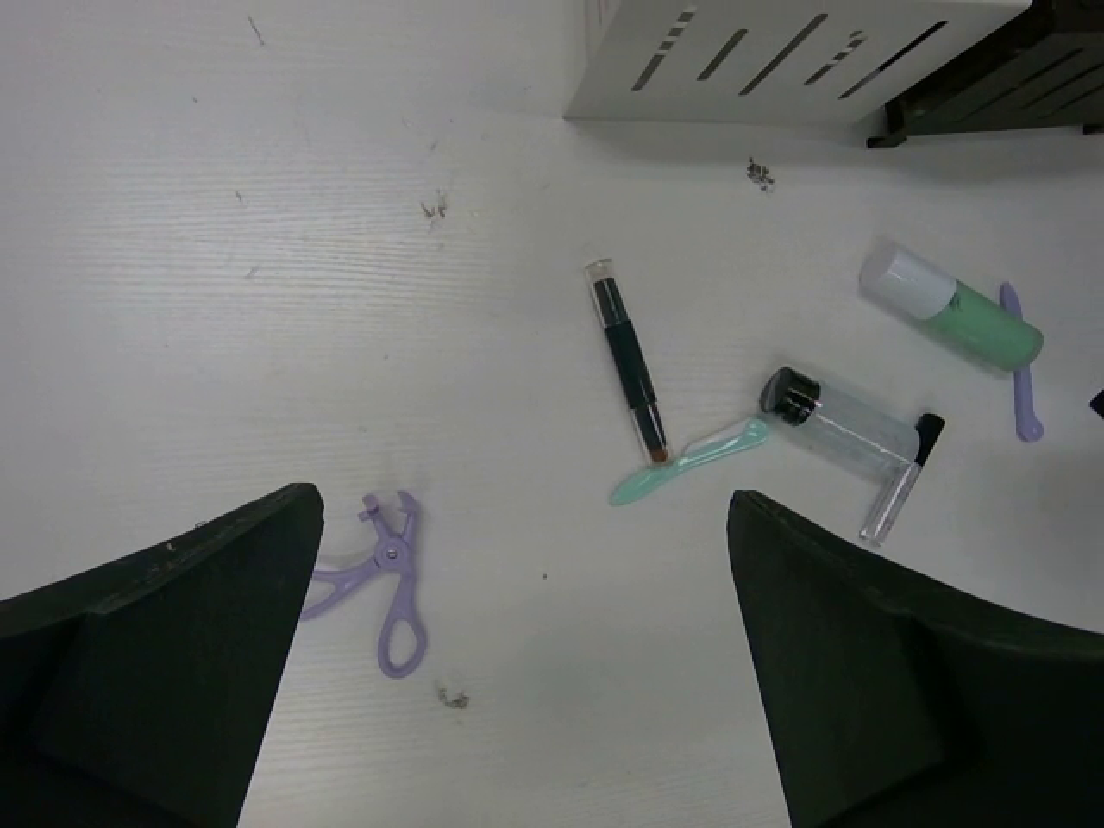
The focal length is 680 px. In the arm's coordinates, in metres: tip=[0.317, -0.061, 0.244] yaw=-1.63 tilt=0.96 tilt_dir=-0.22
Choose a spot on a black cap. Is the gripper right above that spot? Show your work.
Black cap: at (790, 395)
Where the gripper would land: (448, 480)
Error right in the image ≈ 0.188 m
Error up in the image ≈ 0.047 m
Image right, in the arm's axes = (cos(yaw), sin(yaw)) = (cos(-1.63), sin(-1.63)) = (-0.059, -0.998)
Image up, in the arm's axes = (-sin(yaw), cos(yaw)) = (0.998, -0.059)
Move = error right × image right + error up × image up = 0.188 × (-0.059, -0.998) + 0.047 × (0.998, -0.059) = (0.036, -0.190) m
Goal = tip + move = (0.317, -0.061) + (0.036, -0.190) = (0.353, -0.251) m
Length of the move = √(0.036² + (-0.190)²) = 0.193 m
Lined up (within 0.02 m)? 0.193 ≥ 0.02, so no
